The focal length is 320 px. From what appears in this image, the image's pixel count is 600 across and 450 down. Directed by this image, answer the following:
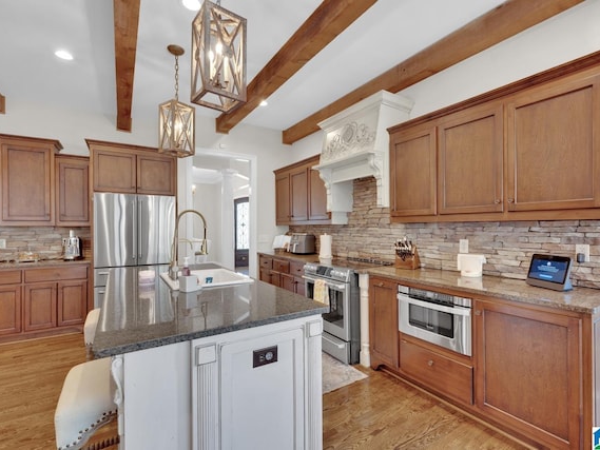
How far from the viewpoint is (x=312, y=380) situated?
1.62m

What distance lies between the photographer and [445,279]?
2.42 meters

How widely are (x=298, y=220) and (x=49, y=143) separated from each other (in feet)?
10.8

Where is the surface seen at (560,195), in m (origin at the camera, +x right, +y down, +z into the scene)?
(1.66, -0.19, 1.95)

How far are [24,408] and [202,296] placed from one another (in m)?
1.88

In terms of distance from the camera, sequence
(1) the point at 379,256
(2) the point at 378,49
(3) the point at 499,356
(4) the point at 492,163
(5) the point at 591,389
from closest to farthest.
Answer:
(5) the point at 591,389 → (3) the point at 499,356 → (4) the point at 492,163 → (2) the point at 378,49 → (1) the point at 379,256

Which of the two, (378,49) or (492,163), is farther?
(378,49)

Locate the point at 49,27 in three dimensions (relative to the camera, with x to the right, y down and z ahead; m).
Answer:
(-2.05, -1.62, 2.71)

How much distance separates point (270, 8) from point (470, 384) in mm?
3062

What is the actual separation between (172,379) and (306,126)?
4.19 metres

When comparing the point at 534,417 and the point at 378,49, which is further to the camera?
the point at 378,49

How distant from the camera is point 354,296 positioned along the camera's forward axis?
3.13 m

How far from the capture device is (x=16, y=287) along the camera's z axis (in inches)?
152

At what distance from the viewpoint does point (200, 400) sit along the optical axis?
1.34 m

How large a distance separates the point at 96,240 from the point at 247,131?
268 cm

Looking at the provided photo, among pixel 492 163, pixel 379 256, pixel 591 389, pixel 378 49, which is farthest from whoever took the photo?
pixel 379 256

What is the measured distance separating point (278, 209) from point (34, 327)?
3.51 meters

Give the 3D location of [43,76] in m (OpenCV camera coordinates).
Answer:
(-2.76, -1.61, 3.57)

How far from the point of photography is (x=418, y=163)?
2930mm

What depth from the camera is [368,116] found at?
330 centimetres

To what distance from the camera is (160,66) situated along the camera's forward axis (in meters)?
3.34

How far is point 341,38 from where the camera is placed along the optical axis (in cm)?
274

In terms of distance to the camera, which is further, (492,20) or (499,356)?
(492,20)
